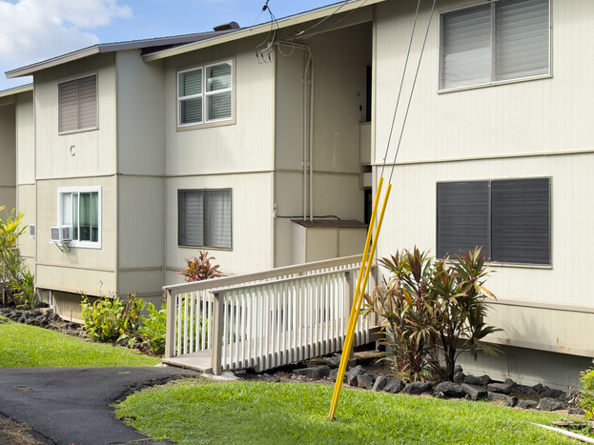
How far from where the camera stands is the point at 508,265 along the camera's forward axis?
11.8 m

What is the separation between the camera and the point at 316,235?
1563 centimetres

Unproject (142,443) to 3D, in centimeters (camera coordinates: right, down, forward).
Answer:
(-142, 203, 745)

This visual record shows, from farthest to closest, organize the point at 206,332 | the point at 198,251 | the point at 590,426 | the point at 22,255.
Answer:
the point at 22,255, the point at 198,251, the point at 206,332, the point at 590,426

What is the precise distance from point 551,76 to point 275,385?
18.6 feet

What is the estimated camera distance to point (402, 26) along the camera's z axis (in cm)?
1326

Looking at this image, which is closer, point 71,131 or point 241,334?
point 241,334

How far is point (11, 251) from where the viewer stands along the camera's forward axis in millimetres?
22125

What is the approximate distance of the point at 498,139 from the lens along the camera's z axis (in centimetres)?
1197

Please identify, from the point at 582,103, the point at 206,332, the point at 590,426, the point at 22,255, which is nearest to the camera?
the point at 590,426

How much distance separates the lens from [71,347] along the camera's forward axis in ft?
46.5

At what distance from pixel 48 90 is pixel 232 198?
21.8ft

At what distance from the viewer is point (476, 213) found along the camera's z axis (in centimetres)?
1221

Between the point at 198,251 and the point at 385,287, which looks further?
the point at 198,251

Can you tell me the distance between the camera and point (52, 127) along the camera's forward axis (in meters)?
19.9

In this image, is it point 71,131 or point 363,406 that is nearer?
point 363,406

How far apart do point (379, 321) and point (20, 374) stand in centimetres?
544

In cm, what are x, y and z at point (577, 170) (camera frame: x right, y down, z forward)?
(377, -71, 1108)

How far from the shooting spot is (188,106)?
58.3ft

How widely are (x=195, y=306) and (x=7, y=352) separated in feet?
10.9

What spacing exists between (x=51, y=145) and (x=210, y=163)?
17.1 feet

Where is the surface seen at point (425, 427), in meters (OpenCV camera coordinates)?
(1.28, 2.04, 8.21)

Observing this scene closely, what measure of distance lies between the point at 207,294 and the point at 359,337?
261 cm
